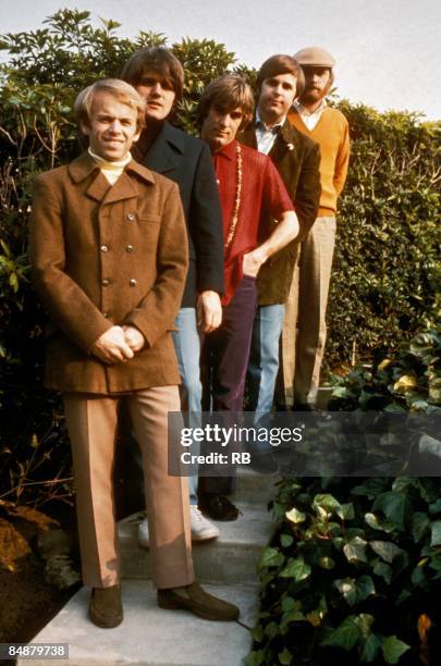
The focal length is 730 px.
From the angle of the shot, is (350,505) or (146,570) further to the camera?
(146,570)

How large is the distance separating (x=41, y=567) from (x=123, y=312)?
58.9 inches

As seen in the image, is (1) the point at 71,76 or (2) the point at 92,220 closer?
(2) the point at 92,220

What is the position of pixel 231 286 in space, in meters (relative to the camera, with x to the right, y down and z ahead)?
(0.05, -0.20, 3.24)

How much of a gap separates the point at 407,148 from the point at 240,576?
3.75m

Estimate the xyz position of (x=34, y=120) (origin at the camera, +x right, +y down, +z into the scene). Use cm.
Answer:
(-85, -97, 334)

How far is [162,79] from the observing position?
2.90 m

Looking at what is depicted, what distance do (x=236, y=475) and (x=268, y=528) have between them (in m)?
0.38

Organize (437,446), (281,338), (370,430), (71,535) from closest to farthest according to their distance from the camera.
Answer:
1. (437,446)
2. (370,430)
3. (71,535)
4. (281,338)

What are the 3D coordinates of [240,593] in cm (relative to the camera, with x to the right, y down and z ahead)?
(8, 110, 308)

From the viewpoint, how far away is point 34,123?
11.0 feet

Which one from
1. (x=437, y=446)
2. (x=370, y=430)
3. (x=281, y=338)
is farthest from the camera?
(x=281, y=338)

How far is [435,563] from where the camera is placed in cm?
232

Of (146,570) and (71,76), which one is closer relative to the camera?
(146,570)

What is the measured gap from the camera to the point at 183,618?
2.83m

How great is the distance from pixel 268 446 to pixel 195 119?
72.3 inches

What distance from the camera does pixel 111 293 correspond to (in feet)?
8.65

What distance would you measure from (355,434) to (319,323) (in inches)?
52.6

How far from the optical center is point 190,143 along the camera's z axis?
117 inches

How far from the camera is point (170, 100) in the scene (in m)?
2.98

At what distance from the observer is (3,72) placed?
3381mm

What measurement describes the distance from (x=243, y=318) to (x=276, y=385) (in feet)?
4.03

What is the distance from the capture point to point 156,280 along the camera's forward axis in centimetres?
274
